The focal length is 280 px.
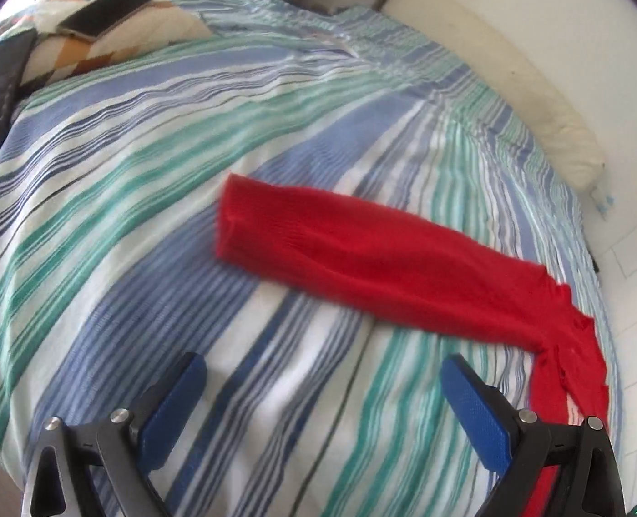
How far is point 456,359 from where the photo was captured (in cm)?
8.9

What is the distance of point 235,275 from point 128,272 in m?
0.05

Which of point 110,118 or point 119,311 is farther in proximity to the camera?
point 110,118

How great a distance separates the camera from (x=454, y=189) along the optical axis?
30.7 centimetres

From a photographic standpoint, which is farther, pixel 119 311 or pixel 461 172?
pixel 461 172

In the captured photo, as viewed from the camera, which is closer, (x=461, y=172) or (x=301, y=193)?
(x=301, y=193)

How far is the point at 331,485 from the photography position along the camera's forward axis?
0.09 metres

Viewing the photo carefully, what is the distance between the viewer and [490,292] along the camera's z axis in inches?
8.58

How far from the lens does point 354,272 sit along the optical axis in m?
0.17

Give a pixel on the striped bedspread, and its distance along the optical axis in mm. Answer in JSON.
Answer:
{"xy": [144, 202], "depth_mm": 124}

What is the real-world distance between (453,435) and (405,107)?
0.48m

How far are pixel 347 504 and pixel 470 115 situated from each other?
3.900ft

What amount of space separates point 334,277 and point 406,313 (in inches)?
2.06

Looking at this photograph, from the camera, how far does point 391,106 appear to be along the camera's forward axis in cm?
39.5

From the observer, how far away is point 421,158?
1.020ft

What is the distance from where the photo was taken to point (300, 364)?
0.12m

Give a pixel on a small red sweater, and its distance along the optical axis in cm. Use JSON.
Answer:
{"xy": [385, 265], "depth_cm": 17.9}

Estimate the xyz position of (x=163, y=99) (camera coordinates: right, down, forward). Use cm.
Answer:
(-12.7, -13.2, 17.7)

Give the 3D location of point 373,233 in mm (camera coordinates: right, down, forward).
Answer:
(38, -17, 188)
